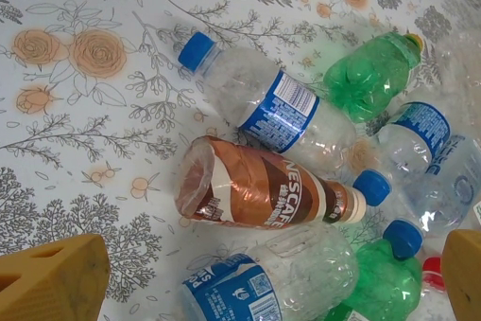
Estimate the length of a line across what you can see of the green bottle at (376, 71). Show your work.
Actual size ~ 5.7 cm
Edges: (355, 50), (398, 93)
Apparent size = sqrt((398 - 355)**2 + (93 - 50)**2) = 61 px
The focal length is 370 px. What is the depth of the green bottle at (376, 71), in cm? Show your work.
Depth = focal length * actual size / apparent size = 370 * 5.7 / 61 = 34.6 cm
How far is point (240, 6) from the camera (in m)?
0.356
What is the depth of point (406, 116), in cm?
36.7
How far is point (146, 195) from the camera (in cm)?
27.4
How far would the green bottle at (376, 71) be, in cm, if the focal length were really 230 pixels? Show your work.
Depth = focal length * actual size / apparent size = 230 * 5.7 / 61 = 21.5 cm
